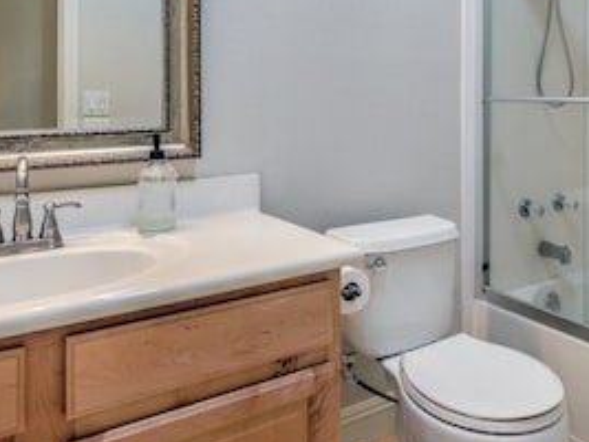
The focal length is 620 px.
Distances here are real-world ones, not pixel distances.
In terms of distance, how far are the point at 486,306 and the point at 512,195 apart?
1.38ft

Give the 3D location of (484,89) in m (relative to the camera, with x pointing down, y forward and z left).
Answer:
(-0.47, 2.13, -0.69)

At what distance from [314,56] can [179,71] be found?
40 centimetres

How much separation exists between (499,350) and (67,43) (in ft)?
4.50

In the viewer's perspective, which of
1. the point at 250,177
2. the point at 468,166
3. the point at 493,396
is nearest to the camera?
the point at 493,396

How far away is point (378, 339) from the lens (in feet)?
5.93

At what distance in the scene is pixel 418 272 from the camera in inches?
72.1

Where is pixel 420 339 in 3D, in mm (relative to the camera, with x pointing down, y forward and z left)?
(341, 1866, -382)

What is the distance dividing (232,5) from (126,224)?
0.64 meters

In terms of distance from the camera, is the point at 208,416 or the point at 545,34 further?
the point at 545,34

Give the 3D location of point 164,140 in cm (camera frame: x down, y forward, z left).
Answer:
(-22, 168, 32)

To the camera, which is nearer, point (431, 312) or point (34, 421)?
point (34, 421)

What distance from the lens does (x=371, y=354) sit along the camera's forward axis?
1.81 meters

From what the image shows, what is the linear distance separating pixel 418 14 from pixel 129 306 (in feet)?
4.48

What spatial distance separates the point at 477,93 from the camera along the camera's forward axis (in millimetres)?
2109

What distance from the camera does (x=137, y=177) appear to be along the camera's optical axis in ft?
5.44

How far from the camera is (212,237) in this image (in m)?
1.49

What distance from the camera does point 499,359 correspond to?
164 cm

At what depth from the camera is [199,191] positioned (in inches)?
67.2

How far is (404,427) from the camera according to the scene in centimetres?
162

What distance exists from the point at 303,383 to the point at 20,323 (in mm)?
539

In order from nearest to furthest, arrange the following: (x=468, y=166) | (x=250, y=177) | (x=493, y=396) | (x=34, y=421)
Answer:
(x=34, y=421)
(x=493, y=396)
(x=250, y=177)
(x=468, y=166)

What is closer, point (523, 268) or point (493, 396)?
point (493, 396)
